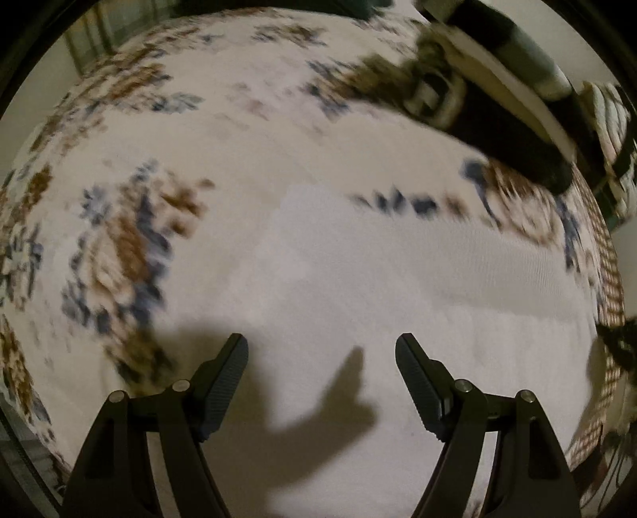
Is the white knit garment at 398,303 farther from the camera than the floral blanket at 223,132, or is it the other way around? The floral blanket
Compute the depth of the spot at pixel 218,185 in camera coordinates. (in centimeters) 21.8 centimeters
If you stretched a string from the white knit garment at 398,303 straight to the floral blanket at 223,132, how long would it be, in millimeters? 268 millimeters
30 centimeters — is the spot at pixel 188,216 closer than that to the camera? Yes
